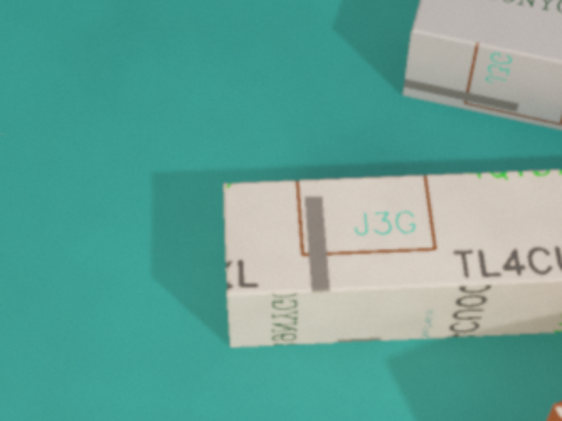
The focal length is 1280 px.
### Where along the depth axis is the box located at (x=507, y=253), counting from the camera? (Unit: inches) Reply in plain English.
In camera coordinates, the box located at (x=507, y=253) has a depth of 16.6 inches.

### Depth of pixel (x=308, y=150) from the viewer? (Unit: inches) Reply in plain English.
The z-distance from the camera to pixel (x=308, y=150) is 19.3 inches.

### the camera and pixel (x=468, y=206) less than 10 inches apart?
No.

